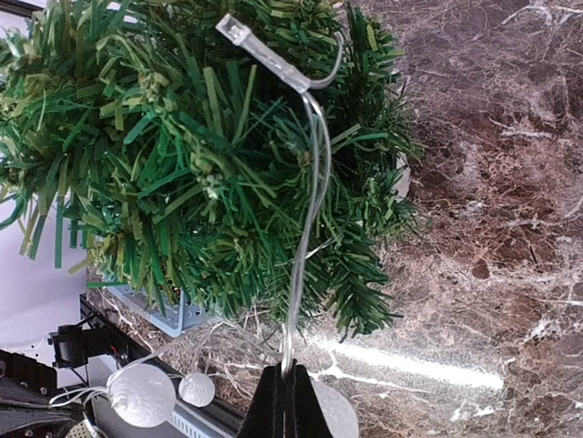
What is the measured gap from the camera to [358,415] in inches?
11.00

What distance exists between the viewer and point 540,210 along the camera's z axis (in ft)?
0.651

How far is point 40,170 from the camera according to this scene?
6.3cm

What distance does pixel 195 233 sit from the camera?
0.086 m

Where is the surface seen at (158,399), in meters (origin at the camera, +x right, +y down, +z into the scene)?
(-0.092, 0.132, 0.192)

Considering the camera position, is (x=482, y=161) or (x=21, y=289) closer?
(x=482, y=161)

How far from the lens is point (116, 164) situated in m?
0.069

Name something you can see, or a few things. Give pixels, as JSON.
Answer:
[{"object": "wire", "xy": [296, 283]}]

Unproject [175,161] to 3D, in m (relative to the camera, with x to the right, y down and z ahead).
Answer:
(-0.026, -0.014, 0.072)

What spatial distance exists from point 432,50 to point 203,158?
0.291 meters

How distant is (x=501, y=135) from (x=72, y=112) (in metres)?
0.292

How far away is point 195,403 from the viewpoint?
0.371 meters

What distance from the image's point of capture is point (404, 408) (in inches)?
9.95

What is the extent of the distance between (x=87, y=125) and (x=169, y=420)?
0.578 metres

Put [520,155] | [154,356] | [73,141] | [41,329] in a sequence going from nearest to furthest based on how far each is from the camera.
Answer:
[73,141], [520,155], [154,356], [41,329]

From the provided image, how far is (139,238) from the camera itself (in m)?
0.074

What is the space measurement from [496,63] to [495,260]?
17.9 cm

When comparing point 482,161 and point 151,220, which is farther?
point 482,161
